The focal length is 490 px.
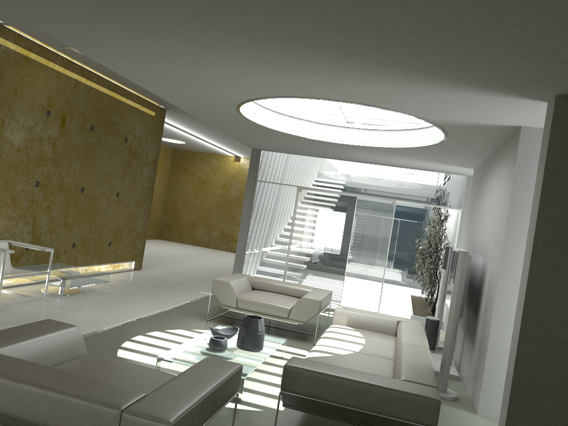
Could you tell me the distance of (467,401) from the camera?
489 centimetres

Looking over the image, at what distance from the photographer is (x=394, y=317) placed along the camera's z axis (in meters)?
5.66

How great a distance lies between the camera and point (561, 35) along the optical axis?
8.44 ft

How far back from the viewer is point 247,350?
4727 millimetres

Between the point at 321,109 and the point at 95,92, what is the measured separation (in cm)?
381

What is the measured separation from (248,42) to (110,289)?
5.41 metres

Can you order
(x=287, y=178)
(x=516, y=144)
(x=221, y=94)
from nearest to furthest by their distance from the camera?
(x=516, y=144), (x=221, y=94), (x=287, y=178)

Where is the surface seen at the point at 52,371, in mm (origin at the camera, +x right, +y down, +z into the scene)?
(-1178, 808, 2509)

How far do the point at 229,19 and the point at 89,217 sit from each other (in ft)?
19.6

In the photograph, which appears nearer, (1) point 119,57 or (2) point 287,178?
(1) point 119,57

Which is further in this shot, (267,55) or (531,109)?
(531,109)

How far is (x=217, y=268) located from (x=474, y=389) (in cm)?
809

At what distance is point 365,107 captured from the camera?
5912 mm

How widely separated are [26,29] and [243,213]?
4.67 m

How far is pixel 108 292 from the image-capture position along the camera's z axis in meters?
7.40

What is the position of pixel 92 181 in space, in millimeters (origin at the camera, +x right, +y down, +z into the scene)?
(-3140, -515, 8084)

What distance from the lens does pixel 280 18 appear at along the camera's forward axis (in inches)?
115

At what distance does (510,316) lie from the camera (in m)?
4.51

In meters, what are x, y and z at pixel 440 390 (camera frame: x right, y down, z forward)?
(1.57, 1.78, 4.94)

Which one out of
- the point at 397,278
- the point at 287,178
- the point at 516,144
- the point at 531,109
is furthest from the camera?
the point at 397,278

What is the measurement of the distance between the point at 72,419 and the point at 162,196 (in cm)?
1552

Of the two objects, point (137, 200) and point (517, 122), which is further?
point (137, 200)

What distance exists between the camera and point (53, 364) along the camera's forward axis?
3.07m
